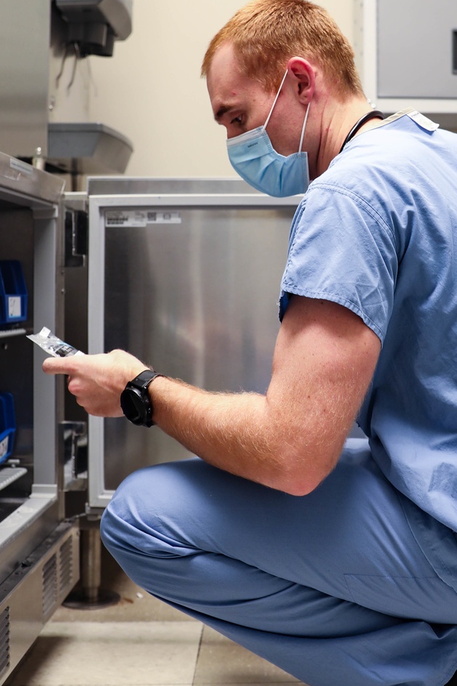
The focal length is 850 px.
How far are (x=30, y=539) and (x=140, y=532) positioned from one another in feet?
1.28

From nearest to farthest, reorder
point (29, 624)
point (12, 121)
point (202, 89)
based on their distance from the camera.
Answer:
point (29, 624) → point (12, 121) → point (202, 89)

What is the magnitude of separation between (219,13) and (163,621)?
6.35ft

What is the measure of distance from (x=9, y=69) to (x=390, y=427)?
49.2 inches

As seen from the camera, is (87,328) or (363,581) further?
(87,328)

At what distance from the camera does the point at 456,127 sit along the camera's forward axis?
9.03 ft

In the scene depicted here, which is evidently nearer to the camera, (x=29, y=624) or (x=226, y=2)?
(x=29, y=624)

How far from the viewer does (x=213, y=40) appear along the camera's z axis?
1111 mm

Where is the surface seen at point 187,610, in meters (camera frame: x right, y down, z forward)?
(-0.05, 0.34, 1.09)

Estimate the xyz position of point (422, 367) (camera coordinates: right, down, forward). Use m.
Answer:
(0.21, 0.03, 0.93)

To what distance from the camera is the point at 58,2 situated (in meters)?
1.78

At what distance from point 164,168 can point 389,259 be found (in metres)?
1.99

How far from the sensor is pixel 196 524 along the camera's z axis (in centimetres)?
102

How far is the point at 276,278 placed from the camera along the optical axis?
60.1 inches

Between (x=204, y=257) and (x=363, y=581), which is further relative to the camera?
(x=204, y=257)

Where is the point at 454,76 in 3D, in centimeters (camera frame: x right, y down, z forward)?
(66, -78, 248)

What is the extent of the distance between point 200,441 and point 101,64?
2.06 m

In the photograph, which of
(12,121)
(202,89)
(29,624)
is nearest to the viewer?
(29,624)

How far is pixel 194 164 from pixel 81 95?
26.2 inches

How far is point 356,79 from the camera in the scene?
1095 millimetres

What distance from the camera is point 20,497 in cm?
152

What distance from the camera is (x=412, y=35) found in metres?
2.47

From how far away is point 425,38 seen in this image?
2.47 m
